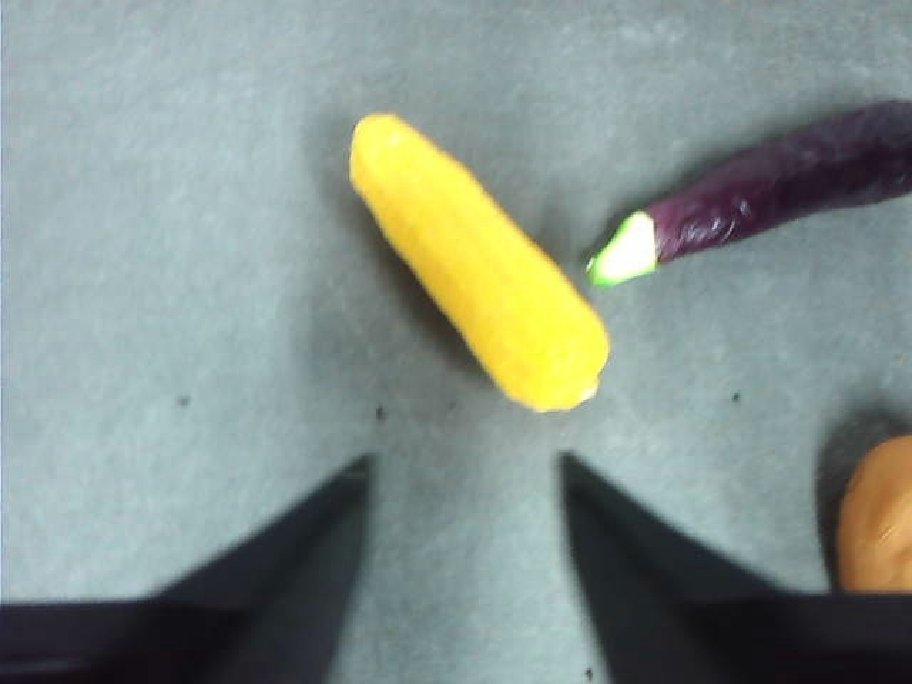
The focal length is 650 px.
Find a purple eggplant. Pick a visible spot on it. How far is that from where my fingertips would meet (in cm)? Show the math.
Where the fingertips would meet: at (466, 473), depth ~ 13.3 cm
Purple eggplant: at (850, 160), depth ~ 26.1 cm
Ahead = object depth - fingertip depth = 26.1 - 13.3 = 12.8 cm
Right of the fingertips ~ 15.4 cm
Down from the fingertips ~ -10.0 cm
Distance = sqrt(ahead**2 + right**2 + down**2) = sqrt(12.8**2 + 15.4**2 + (-10.0)**2) = 22.4 cm
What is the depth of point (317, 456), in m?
0.250
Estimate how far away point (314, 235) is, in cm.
26.8
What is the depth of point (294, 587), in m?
0.089
